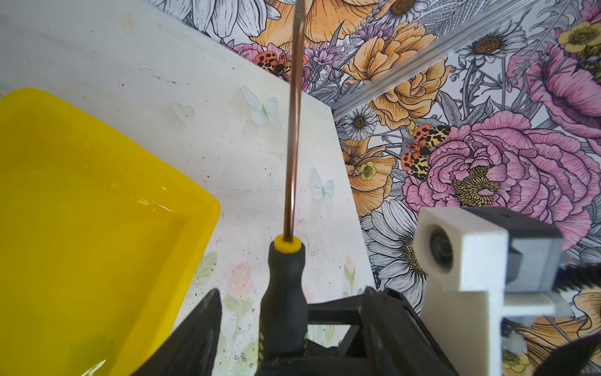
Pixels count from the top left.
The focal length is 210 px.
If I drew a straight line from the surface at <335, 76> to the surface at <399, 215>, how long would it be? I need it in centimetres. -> Approx. 44.8 cm.
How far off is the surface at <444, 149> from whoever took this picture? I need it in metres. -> Approx. 0.590 m.
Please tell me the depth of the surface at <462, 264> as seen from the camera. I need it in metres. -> Approx. 0.083 m.
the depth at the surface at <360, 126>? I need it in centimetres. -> Approx. 75.9 cm.
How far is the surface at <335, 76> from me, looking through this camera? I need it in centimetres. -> Approx. 62.4 cm.
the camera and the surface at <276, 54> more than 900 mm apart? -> Nope.
